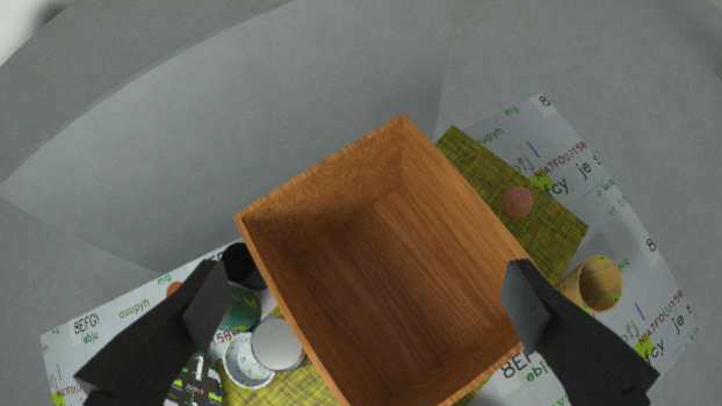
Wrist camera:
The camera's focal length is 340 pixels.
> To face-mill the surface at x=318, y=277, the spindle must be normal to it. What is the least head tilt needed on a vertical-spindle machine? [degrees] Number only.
0
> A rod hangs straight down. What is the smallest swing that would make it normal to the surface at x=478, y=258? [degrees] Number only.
90
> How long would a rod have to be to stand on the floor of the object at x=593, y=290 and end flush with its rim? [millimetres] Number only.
105
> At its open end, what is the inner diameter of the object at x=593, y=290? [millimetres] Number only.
69
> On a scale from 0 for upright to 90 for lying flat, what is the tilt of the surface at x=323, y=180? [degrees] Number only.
0
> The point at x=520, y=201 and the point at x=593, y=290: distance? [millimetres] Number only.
175
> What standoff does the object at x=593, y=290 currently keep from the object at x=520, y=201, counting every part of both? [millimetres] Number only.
111
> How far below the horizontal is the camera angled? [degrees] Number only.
67
